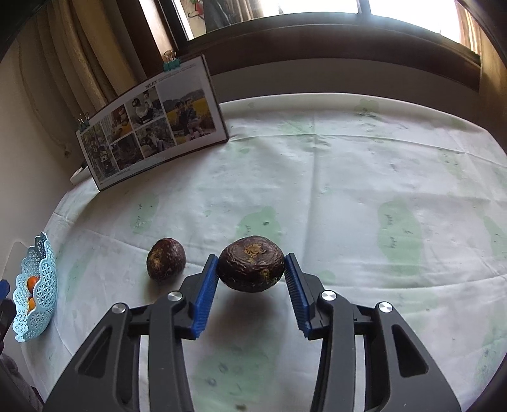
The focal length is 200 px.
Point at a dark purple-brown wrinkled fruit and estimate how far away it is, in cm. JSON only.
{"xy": [250, 265], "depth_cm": 10.5}
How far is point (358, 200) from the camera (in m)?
0.154
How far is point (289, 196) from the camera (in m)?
0.177
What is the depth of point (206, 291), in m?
0.084
